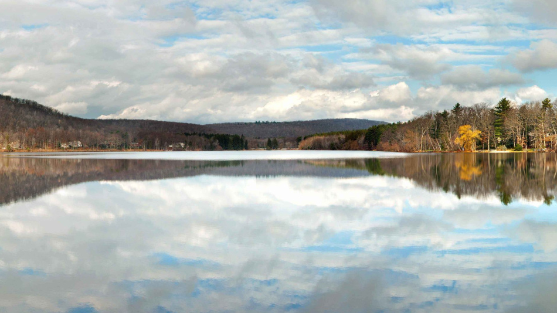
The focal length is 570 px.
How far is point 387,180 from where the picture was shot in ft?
129

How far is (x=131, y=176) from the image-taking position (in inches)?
1935

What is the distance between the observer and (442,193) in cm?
2986

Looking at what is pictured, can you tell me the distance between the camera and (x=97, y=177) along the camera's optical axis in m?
48.8

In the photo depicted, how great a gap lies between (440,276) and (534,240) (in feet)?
17.0

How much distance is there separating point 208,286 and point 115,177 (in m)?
38.2

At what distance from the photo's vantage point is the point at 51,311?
457 inches

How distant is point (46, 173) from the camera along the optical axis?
5647 centimetres

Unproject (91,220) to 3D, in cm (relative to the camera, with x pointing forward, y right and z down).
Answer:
(2342, -688, 240)

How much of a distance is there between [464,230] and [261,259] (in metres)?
7.10

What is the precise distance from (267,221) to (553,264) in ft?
35.6

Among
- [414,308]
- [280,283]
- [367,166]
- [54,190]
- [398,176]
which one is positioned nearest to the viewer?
[414,308]

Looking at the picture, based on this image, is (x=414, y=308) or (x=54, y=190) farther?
(x=54, y=190)

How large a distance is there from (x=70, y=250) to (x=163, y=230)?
3.43 m

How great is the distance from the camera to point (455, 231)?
58.5ft

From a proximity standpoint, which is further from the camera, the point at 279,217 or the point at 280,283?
the point at 279,217

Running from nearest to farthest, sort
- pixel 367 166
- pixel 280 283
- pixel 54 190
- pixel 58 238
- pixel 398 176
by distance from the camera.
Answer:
pixel 280 283 < pixel 58 238 < pixel 54 190 < pixel 398 176 < pixel 367 166

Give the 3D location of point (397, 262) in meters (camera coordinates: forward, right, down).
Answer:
(13.78, 2.94, 2.62)

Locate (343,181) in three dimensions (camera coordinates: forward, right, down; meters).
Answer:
(39.04, 4.61, 1.73)

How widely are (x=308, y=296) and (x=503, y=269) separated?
4.76 m

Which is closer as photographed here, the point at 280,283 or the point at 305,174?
the point at 280,283

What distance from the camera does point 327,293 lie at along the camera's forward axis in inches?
449

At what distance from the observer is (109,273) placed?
1438 cm
